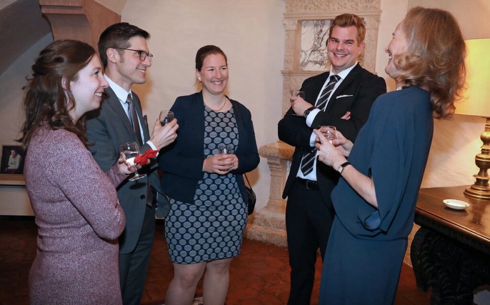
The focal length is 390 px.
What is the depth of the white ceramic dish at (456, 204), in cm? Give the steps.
Endpoints: (442, 202), (469, 205)
Physical size ≈ 17.7 cm
Size in the image = √((469 - 442)² + (205 - 202)²) = 27 px
Distance = focal length × physical size / size in the image = 390 × 17.7 / 27 = 255.7 cm
